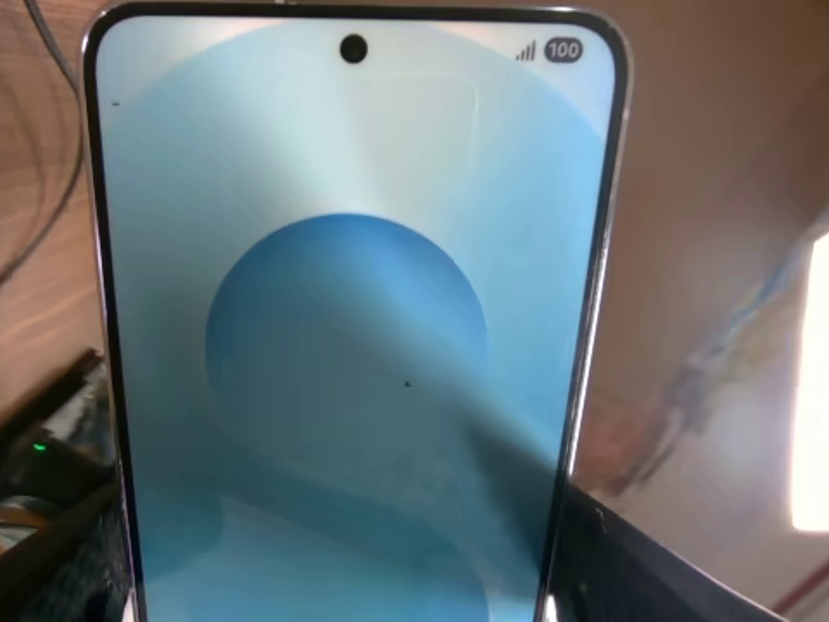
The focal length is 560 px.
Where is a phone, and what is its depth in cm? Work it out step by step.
Position in the image: (353, 154)
Edge pixels: (104, 310), (592, 317)
Apparent span = √((592 − 104)² + (317 − 310)²) = 488 px
Physical span ≈ 6.8 cm
Depth = focal length × physical span / apparent span = 560 × 6.8 / 488 = 7.8 cm
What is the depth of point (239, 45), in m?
0.07
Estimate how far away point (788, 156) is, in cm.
78.8
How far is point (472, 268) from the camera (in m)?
0.08
